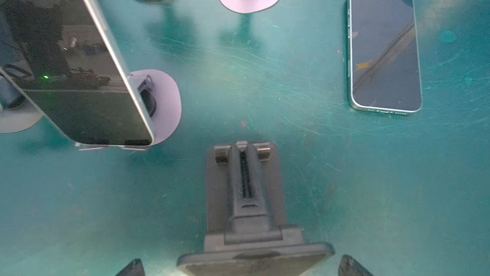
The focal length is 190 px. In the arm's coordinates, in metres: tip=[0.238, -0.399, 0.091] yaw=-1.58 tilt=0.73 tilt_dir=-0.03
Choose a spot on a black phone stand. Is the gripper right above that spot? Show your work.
Black phone stand: pixel (245, 204)
Spot straight below the gripper: (237, 268)
Offset right in the picture ≈ 0.005 m
Offset up in the picture ≈ 0.029 m
Picture right, in the arm's axes = (cos(yaw), sin(yaw)) = (cos(-1.58), sin(-1.58)) = (-0.009, -1.000)
Picture up, in the arm's axes = (-sin(yaw), cos(yaw)) = (1.000, -0.009)
Move = offset right × picture right + offset up × picture up = 0.005 × (-0.009, -1.000) + 0.029 × (1.000, -0.009) = (0.029, -0.005) m
Goal = tip + move = (0.238, -0.399) + (0.029, -0.005) = (0.267, -0.404) m
Distance to move = √(0.029² + (-0.005)²) = 0.029 m
Lined up (within 0.02 m)? 0.029 ≥ 0.02, so no
